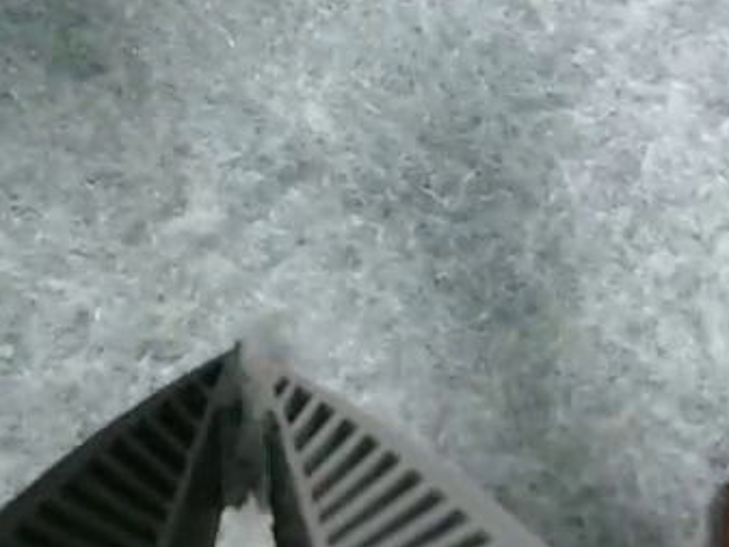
(1) Please tell me the depth of point (418, 230) as seen from the camera.
Solution: 19.9 cm
(2) Please tell me the depth of point (691, 225) as seen from the camera.
Solution: 21.4 cm
(3) Please tell me the depth of point (680, 459) as seen from the camera.
Solution: 20.9 cm
(4) Please tell me the depth of point (390, 78) as seen from the camera.
Solution: 20.1 cm
